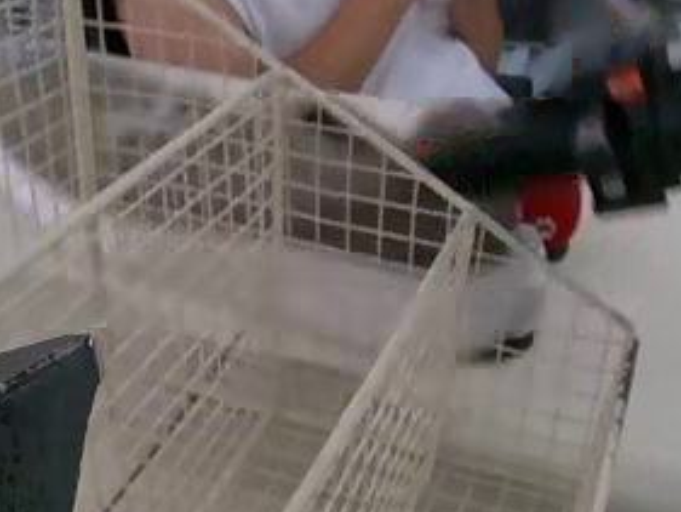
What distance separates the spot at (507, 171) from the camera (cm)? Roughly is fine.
36
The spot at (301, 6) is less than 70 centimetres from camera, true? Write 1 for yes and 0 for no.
0
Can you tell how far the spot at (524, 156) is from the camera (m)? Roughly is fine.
0.35
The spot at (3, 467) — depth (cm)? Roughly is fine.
8
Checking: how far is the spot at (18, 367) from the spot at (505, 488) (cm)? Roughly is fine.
36
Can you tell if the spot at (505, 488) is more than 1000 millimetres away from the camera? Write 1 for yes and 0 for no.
0
